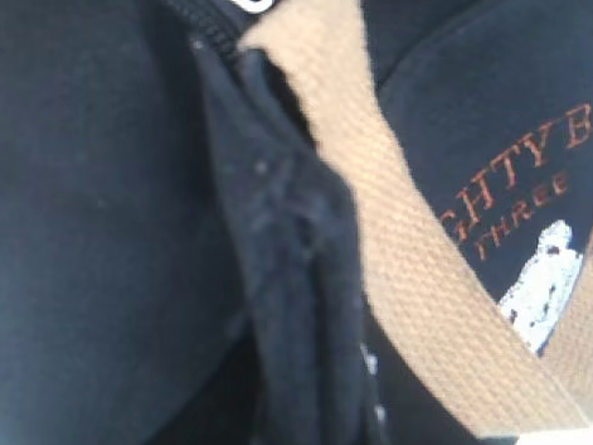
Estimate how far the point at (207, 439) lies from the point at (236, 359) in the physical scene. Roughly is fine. 0.02 metres.
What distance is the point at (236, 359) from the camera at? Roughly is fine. 0.09 metres.
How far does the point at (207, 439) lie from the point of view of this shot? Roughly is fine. 0.07 metres.
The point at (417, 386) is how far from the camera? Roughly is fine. 0.09 metres.
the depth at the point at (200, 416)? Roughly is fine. 0.08 metres.
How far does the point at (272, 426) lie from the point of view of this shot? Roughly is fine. 0.08 metres.
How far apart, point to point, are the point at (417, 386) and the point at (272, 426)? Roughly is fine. 0.02 metres.
